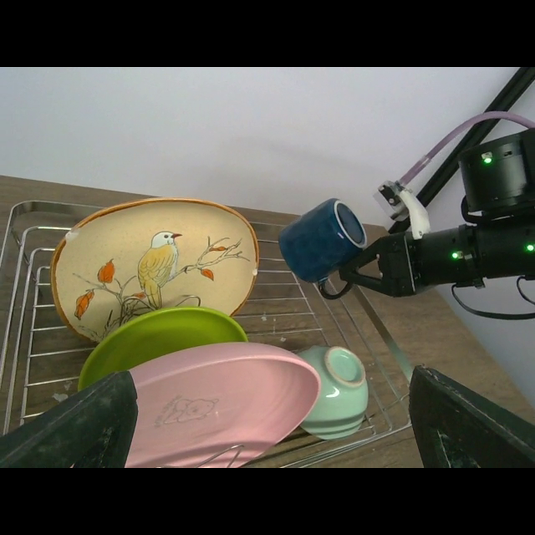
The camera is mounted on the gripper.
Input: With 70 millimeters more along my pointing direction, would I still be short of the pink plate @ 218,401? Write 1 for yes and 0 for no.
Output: 1
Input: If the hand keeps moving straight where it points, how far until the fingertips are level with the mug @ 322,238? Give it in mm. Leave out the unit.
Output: 298
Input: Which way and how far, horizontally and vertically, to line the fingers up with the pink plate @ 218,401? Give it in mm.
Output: left: 43, down: 131
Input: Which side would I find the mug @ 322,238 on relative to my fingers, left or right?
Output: right
